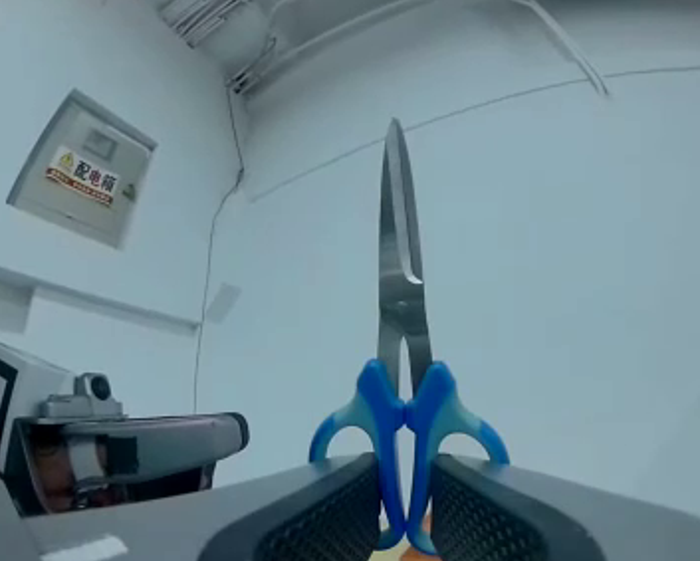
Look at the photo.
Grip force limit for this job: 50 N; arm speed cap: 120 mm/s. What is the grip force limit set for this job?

The grip force limit is 50 N.

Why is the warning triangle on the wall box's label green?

It's yellow, not green.

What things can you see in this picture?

A pair of scissors held between gripper fingers, a wall box with a warning label, a wire on the wall, pipes overhead and part of another machine.

Which sits in front relative to the camera, the spot at (369, 302) or the spot at (542, 359)?

spot at (542, 359)

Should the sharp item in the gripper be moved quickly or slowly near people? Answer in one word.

Slowly

What's the spatial distance between the spot at (542, 359) and the scissors @ (399, 403)? (in millimetres)

768

please estimate depth for the scissors @ (399, 403)
(in millimetres)

100

